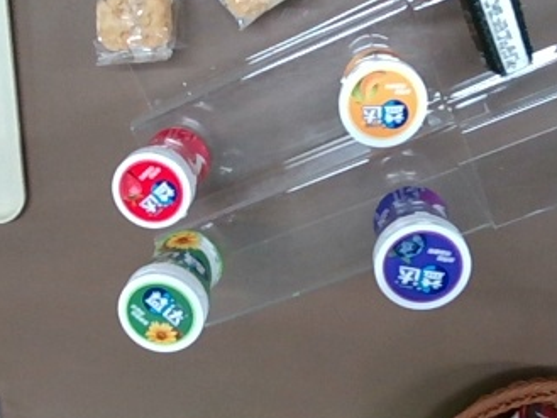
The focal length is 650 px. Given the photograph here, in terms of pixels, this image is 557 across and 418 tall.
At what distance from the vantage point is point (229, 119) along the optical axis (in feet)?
1.92

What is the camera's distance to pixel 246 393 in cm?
68.3

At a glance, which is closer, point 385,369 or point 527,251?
point 527,251

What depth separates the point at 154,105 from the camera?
0.59 m

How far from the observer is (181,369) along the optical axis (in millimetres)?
682

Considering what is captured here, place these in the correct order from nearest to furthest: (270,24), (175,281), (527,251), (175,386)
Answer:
(175,281) → (270,24) → (527,251) → (175,386)

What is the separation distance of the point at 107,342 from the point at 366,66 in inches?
16.93

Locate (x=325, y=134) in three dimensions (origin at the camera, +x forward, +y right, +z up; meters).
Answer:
(0.581, 0.042, 0.066)

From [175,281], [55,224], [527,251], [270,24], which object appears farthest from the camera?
[55,224]

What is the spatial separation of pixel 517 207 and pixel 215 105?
0.28 m

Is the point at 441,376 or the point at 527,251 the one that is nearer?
the point at 527,251

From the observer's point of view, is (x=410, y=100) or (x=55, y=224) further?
(x=55, y=224)

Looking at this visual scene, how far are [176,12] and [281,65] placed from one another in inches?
3.84

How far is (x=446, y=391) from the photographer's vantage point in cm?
65.8

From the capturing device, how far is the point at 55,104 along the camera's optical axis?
603 mm

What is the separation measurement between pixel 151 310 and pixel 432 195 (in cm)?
19.5

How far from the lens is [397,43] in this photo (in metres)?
0.55

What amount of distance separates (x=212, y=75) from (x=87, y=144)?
0.14 m

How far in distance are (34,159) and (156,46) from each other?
18.9 cm

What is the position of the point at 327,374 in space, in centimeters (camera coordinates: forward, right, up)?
(66.6, 5.0, -17.1)

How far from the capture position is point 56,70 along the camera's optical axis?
592 millimetres

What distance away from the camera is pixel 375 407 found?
0.67m

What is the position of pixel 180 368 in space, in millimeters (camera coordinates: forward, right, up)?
(681, -104, -168)
